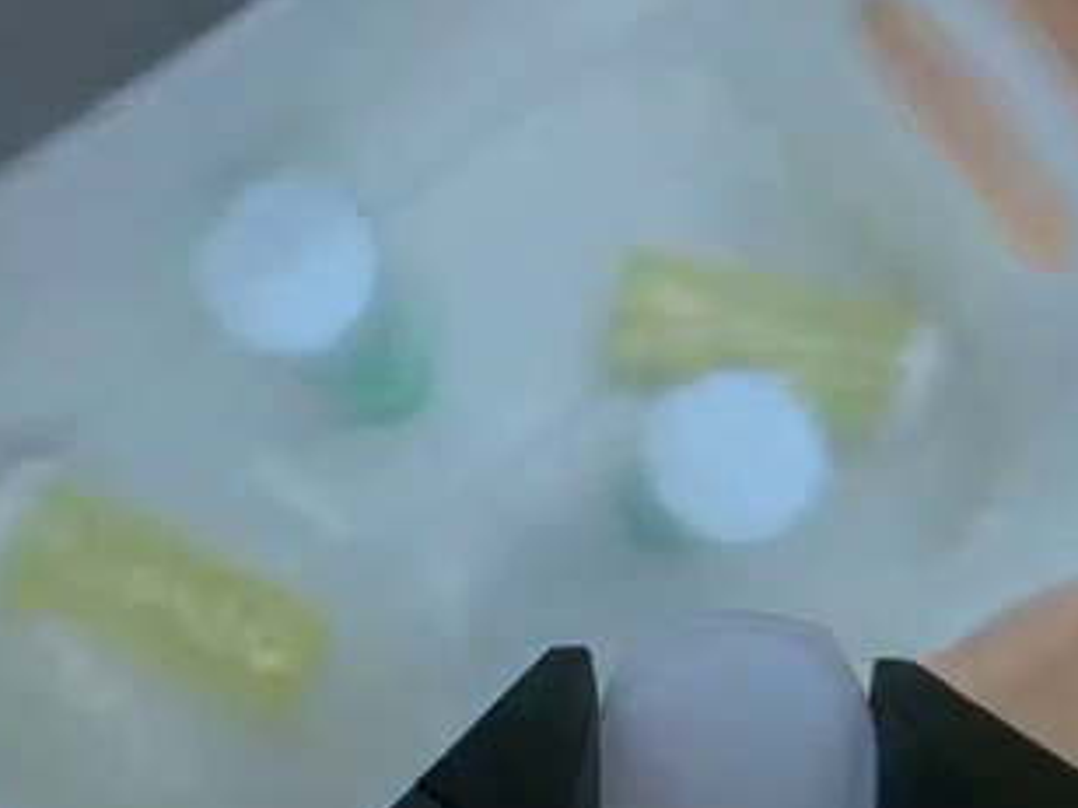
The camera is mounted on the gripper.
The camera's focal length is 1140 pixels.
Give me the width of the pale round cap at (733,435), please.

Approx. 2.9 centimetres

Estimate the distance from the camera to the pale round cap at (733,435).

Approx. 18.1 centimetres

